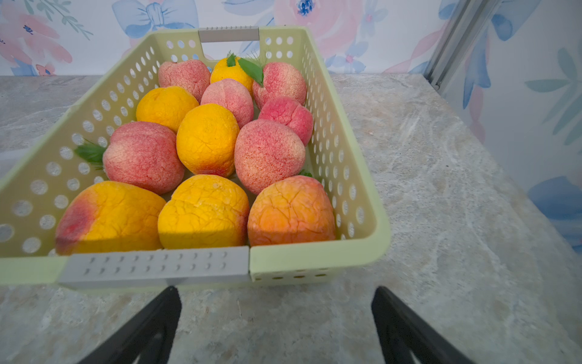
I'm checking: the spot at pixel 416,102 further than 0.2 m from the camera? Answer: yes
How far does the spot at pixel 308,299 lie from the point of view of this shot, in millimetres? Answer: 155 mm
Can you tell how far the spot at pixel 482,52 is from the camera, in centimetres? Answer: 29.9 cm
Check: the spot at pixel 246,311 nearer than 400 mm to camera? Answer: yes
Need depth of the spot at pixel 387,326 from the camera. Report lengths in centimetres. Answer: 8.3 cm
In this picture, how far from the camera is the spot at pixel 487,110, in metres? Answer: 0.288 m
